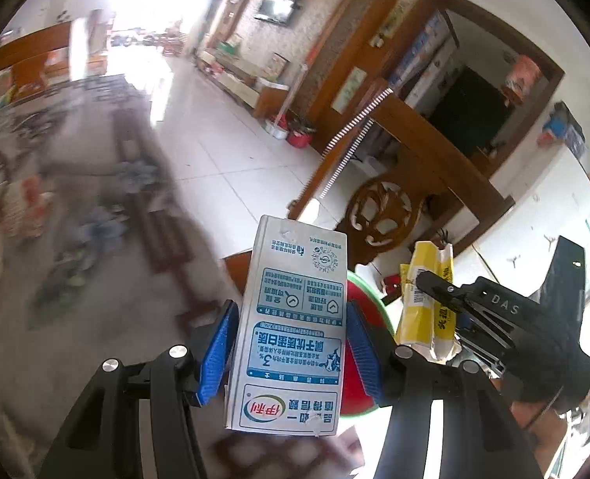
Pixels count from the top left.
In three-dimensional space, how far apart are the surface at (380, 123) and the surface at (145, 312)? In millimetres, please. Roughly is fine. 548 mm.
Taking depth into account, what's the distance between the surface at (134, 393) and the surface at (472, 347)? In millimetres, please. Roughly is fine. 247 mm.
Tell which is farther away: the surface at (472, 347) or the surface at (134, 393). The surface at (472, 347).
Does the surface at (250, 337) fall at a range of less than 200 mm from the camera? Yes.
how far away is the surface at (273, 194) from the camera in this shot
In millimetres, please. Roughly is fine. 1569 mm.
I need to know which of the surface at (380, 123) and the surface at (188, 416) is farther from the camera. The surface at (380, 123).
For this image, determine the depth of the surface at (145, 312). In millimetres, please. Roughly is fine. 159 mm.
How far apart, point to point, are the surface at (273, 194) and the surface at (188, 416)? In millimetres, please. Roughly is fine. 1562 mm.
